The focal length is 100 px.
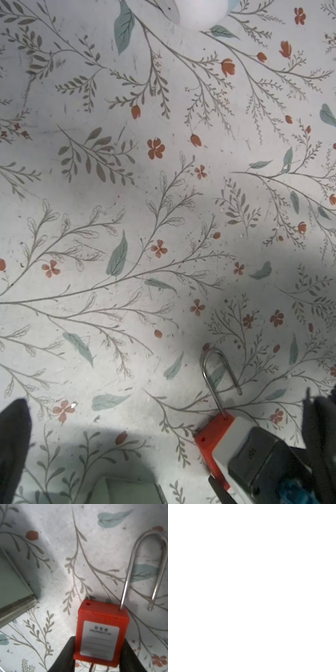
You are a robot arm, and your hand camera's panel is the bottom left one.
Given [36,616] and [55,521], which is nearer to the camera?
[55,521]

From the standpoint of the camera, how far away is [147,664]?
94mm

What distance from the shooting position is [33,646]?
0.124 m

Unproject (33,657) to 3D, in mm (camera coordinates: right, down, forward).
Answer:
(-59, 78, 129)

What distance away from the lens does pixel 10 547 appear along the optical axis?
0.097m

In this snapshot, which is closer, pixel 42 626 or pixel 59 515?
pixel 59 515

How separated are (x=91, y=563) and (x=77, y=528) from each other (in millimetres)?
28

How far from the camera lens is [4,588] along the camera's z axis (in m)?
0.078

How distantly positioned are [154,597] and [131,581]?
0.95 inches

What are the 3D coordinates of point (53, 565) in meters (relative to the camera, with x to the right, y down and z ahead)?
(-0.027, -0.019, 0.092)

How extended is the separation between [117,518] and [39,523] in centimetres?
6.3

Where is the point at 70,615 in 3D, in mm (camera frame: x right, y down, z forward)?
(-13, 26, 101)

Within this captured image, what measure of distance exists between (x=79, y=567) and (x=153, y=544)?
6.2 centimetres

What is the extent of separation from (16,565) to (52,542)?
43 mm

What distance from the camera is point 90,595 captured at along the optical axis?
0.090 metres

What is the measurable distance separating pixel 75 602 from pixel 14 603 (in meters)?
0.046

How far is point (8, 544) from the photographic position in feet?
0.318

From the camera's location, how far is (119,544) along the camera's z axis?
0.073 metres

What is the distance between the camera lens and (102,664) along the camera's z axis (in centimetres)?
7.9

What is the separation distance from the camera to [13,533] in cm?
9.3
